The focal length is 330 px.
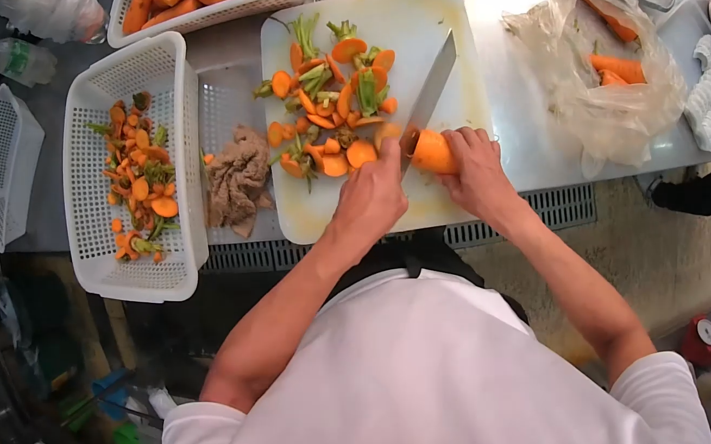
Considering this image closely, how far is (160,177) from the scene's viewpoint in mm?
521

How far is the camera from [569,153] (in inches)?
18.69

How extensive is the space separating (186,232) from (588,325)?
55.2 centimetres

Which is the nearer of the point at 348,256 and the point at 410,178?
the point at 348,256

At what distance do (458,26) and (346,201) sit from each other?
1.111 feet

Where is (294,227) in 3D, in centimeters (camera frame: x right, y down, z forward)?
(-9.5, 0.9, 51.3)

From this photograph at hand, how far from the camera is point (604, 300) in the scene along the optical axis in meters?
0.303

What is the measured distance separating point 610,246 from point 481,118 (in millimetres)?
1460

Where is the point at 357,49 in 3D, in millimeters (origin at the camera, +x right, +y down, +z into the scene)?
(-2, -253, 444)

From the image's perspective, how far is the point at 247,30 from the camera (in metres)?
0.500

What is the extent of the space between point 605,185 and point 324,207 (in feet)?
5.013

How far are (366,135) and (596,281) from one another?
0.379 meters

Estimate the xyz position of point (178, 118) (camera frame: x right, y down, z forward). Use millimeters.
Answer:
(-271, -148, 436)

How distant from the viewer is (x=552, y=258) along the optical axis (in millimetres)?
338

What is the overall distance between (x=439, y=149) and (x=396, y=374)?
0.293 m

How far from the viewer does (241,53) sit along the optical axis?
515 millimetres

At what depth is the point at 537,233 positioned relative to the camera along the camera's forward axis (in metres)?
0.349

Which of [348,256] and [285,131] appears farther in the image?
[285,131]

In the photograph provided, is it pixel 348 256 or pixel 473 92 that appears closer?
pixel 348 256

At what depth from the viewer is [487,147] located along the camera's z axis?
1.316ft

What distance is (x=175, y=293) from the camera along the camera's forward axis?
0.465 metres
